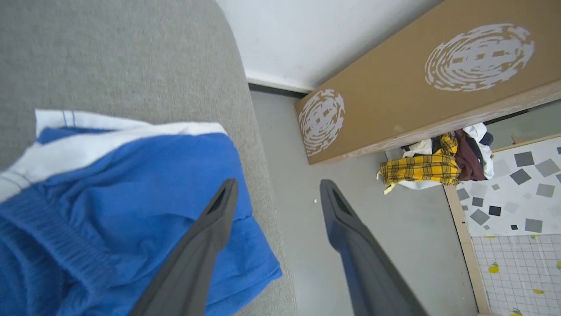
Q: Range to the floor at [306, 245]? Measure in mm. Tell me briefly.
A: In this image, the depth of the floor at [306, 245] is roughly 694 mm.
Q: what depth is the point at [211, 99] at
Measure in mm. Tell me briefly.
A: The depth of the point at [211, 99] is 226 mm.
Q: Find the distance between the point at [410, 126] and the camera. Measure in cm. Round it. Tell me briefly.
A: Relative to the camera, the point at [410, 126] sits at a depth of 53 cm.
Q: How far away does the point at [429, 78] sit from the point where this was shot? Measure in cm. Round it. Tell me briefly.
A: The z-distance from the camera to the point at [429, 78] is 48 cm.
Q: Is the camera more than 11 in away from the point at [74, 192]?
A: Nope.
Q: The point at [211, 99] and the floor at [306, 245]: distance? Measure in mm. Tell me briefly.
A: The Euclidean distance from the point at [211, 99] to the floor at [306, 245] measures 601 mm.
